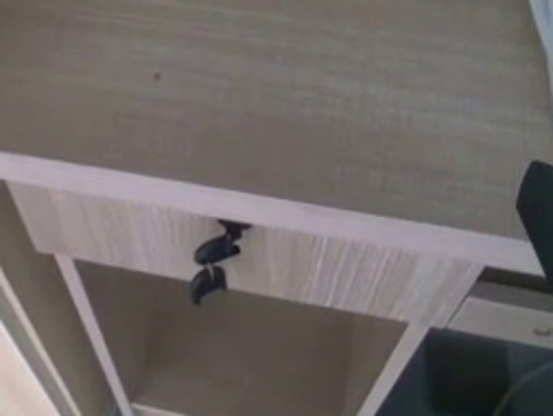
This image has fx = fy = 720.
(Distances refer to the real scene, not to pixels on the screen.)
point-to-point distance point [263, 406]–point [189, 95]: 603 millimeters
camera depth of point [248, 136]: 384 millimeters
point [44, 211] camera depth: 447 millimeters
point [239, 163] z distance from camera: 375 millimeters
